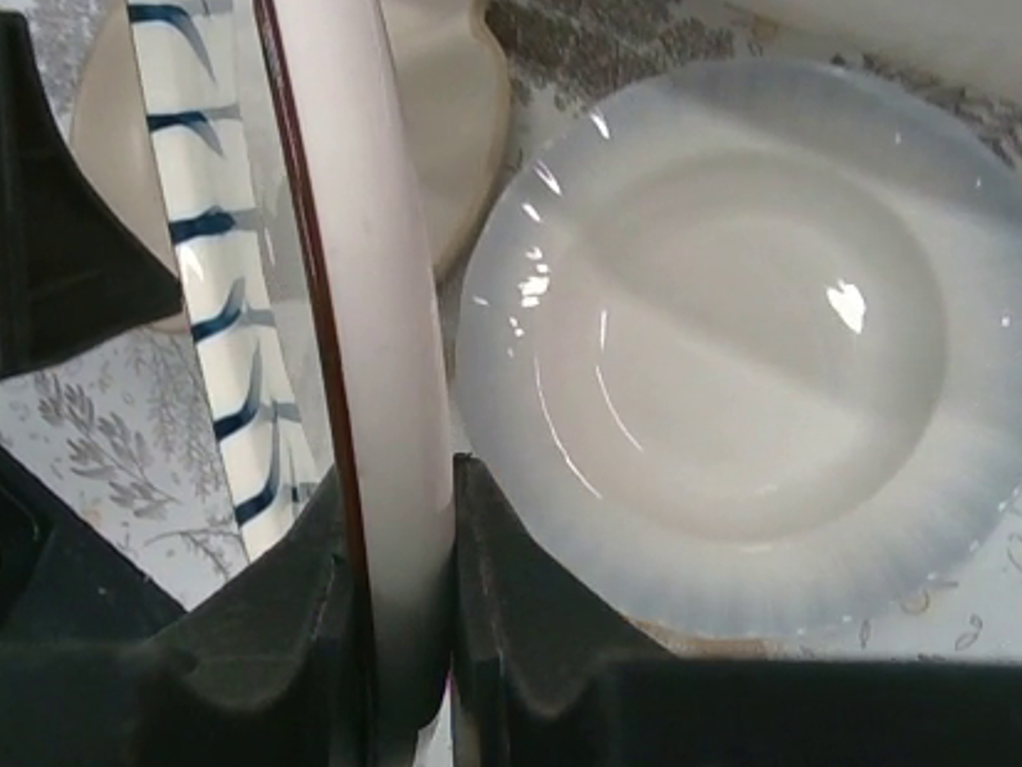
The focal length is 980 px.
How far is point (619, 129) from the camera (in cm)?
32.6
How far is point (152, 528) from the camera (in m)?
0.443
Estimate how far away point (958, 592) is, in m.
0.299
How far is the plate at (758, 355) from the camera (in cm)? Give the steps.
Actual span ≈ 17.7 cm
Edge pixels: (758, 63), (758, 634)
Span in the image = 634 - 63 = 571 px
Distance from the camera = focal length · actual span / span in the image = 980 · 17.7 / 571 = 30.4 cm
